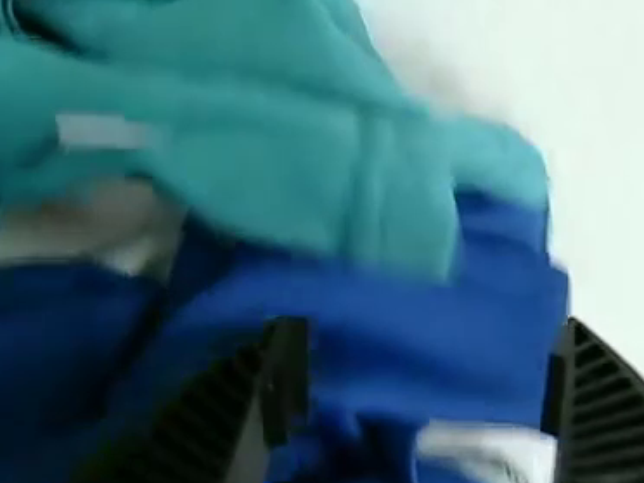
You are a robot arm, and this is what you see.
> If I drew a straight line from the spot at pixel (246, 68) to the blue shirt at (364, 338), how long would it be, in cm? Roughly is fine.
7 cm.
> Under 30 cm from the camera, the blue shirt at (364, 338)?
Yes.
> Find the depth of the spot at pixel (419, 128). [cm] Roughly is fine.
17 cm.
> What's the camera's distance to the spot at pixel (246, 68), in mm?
181 mm.
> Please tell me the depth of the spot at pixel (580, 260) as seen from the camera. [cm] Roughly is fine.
21 cm.
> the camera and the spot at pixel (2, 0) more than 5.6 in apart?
Yes.
